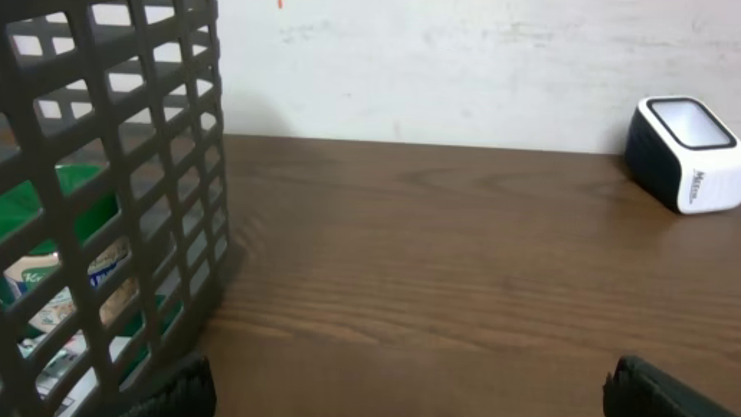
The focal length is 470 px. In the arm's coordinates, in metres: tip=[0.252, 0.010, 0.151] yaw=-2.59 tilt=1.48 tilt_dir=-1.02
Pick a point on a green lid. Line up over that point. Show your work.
Green lid: pixel (13, 209)
Where the gripper would land: below the picture
Error right in the picture ≈ -0.203 m
Error up in the picture ≈ 0.141 m
Picture right, in the arm's axes = (cos(yaw), sin(yaw)) = (cos(-2.59), sin(-2.59)) = (-0.852, -0.524)
Picture up, in the arm's axes = (-sin(yaw), cos(yaw)) = (0.524, -0.852)
Move = error right × picture right + error up × picture up = -0.203 × (-0.852, -0.524) + 0.141 × (0.524, -0.852) = (0.247, -0.014) m
New position = tip + move = (0.252, 0.010) + (0.247, -0.014) = (0.499, -0.004) m
Distance to move = √(0.247² + (-0.014)²) = 0.247 m
Already lined up (within 0.02 m)? 0.247 ≥ 0.02, so no
